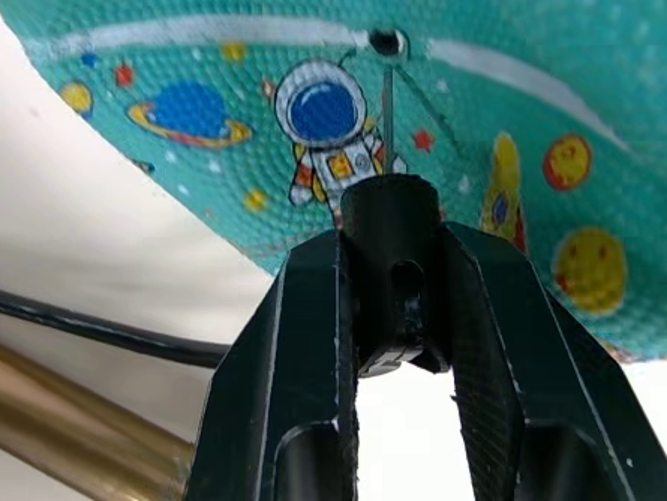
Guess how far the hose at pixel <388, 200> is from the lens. approx. 9.5 centimeters
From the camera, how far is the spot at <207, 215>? approx. 13.0 centimeters
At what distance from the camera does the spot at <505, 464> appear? approx. 6.5 centimeters
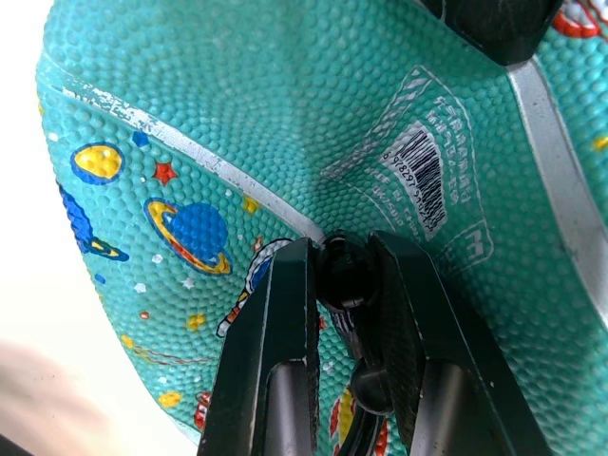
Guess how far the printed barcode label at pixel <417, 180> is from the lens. approx. 8.6 centimeters
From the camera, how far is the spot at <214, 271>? approx. 9.4 centimeters
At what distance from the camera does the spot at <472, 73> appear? approx. 6.7 centimeters
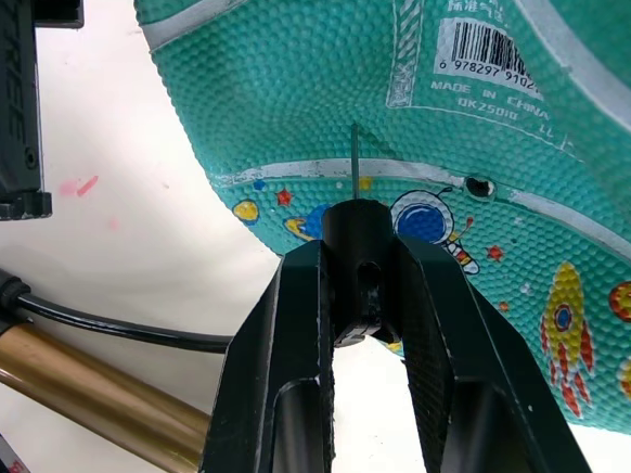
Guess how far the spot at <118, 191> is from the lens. approx. 21.2 centimeters
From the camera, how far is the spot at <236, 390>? approx. 6.3 centimeters
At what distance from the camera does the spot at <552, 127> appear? approx. 9.1 centimeters
